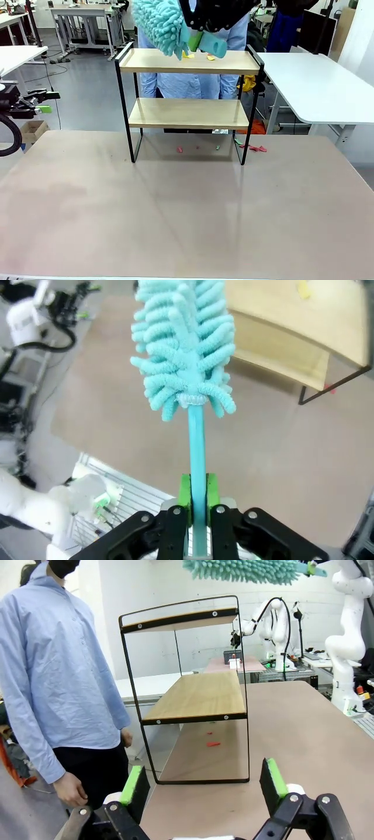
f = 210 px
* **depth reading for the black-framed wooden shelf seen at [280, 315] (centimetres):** 25.9
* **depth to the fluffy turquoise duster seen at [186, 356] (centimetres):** 10.3
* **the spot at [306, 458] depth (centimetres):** 55.5
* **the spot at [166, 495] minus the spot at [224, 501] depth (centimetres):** 64.3
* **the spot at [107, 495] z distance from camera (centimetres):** 78.1
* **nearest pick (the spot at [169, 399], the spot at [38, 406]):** spot at [169, 399]
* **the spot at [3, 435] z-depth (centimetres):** 154.3
